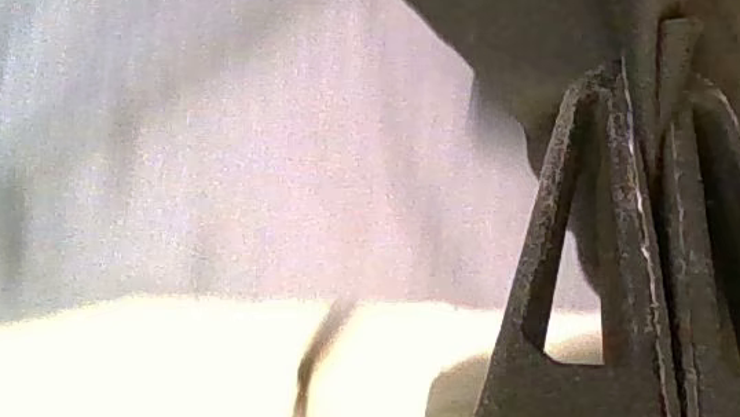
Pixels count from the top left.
Checking: how far is point (47, 167) from my camera right now? (Unit: mm)
270

Checking: how far is point (440, 242) from my camera right now? (Unit: mm)
270

Checking: how far is point (268, 281) from my camera right now? (Unit: mm)
286

Checking: how far is point (361, 245) from my camera right now? (Unit: mm)
276

Checking: how far is point (76, 230) from my camera right now? (Unit: mm)
283

Checking: how far is point (330, 114) from my camera right now? (Unit: mm)
252

Find the distance between point (398, 161) and the camera. (Unit: mm)
259

For the log: distance between point (76, 230) and point (361, 245)? (Unit: mm)
82

